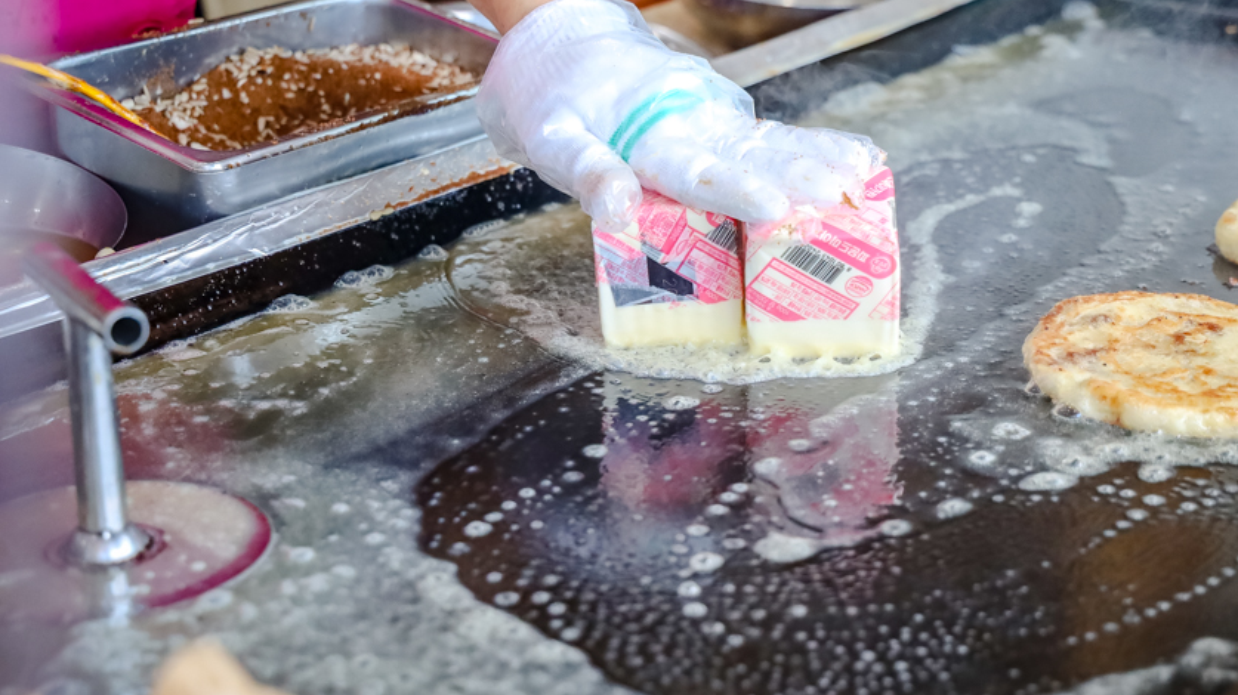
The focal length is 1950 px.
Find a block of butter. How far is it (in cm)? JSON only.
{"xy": [827, 281], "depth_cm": 90.3}
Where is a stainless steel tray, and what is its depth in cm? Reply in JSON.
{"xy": [277, 164], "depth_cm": 98.6}
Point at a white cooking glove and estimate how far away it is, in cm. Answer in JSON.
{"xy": [651, 123], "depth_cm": 91.0}
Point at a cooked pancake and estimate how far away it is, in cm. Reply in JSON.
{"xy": [1197, 365], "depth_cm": 90.2}
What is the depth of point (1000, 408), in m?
0.892
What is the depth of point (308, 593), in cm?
77.8
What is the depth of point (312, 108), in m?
1.137
